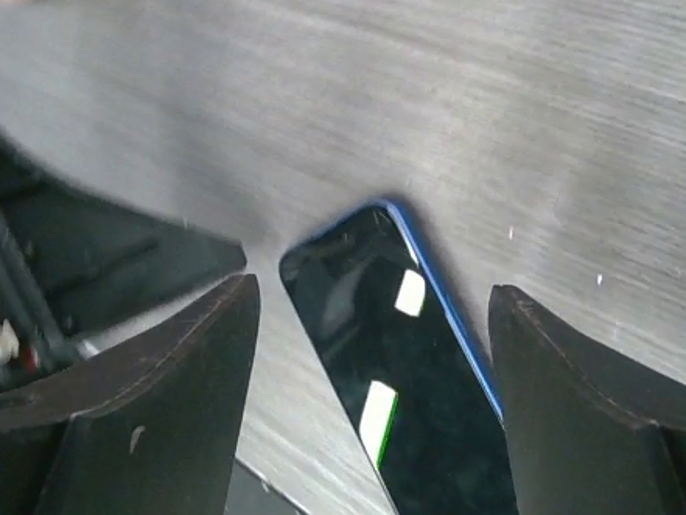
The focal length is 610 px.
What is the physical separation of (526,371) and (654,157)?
0.11 meters

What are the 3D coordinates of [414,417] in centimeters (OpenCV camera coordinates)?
(2.9, 6.5, 25.0)

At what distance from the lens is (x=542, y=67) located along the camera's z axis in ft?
0.66

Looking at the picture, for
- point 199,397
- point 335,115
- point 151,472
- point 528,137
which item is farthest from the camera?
point 335,115

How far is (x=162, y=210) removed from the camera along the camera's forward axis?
323 millimetres

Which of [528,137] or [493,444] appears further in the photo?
[493,444]

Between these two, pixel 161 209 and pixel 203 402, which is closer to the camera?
pixel 203 402

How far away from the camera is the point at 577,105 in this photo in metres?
0.20

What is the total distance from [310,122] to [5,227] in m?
0.12

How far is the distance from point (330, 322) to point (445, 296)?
55 mm

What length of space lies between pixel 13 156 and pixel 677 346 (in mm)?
237

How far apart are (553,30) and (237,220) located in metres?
0.17

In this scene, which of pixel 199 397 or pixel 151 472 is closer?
pixel 151 472

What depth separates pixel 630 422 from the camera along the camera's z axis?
0.07 metres

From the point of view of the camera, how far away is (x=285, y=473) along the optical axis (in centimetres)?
31.2

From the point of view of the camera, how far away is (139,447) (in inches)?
3.29

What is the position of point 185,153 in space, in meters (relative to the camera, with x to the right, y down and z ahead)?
(-0.078, -0.052, 0.305)

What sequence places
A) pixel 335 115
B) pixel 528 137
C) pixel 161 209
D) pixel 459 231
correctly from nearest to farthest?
pixel 528 137 < pixel 459 231 < pixel 335 115 < pixel 161 209

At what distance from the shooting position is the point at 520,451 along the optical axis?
11.7 cm

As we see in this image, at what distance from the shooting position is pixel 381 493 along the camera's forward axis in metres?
0.28

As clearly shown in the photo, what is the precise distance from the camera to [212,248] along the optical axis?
0.842 feet

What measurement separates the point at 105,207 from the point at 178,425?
16.0 cm

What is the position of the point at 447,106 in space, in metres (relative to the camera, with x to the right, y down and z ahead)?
(0.039, -0.056, 0.222)
